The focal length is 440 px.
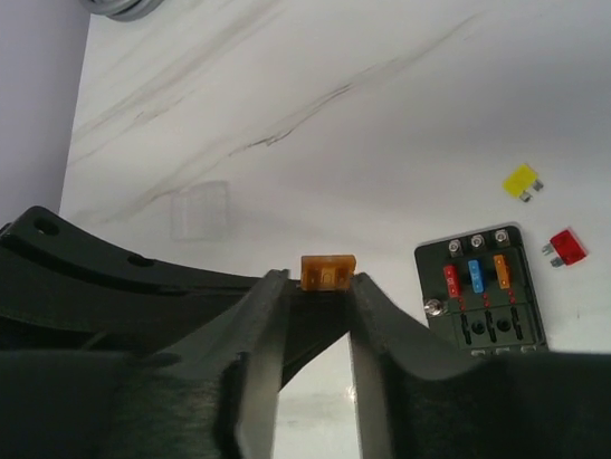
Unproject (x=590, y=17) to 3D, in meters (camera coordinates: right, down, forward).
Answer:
(0.169, -0.126, 0.250)

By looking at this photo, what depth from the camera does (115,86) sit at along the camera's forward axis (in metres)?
0.575

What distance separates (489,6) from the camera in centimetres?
28.6

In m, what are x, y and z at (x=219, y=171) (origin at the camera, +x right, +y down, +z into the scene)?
(-0.085, -0.057, 0.439)

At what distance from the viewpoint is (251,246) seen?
0.405 m

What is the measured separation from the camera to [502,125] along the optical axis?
27.8 cm

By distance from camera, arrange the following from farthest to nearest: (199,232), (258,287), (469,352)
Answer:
(199,232) > (469,352) > (258,287)

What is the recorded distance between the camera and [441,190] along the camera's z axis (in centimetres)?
30.0

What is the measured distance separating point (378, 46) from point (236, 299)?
10.26 inches

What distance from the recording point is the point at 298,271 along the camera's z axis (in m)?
0.370

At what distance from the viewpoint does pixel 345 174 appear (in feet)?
1.142

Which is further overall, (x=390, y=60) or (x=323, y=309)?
(x=390, y=60)

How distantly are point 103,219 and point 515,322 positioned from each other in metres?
0.505

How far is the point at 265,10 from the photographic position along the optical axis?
41.4cm

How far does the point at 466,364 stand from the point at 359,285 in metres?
0.058

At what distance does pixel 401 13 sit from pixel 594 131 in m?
0.163

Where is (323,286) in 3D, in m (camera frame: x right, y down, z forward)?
(0.006, 0.019, 0.144)

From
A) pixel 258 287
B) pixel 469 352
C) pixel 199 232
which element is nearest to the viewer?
pixel 258 287

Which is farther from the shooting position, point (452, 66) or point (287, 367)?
point (452, 66)

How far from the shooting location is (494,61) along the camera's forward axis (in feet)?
0.926

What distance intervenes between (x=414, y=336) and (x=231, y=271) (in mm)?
345

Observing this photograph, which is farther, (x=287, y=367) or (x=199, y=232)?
(x=199, y=232)

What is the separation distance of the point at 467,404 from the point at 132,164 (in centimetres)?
55.3
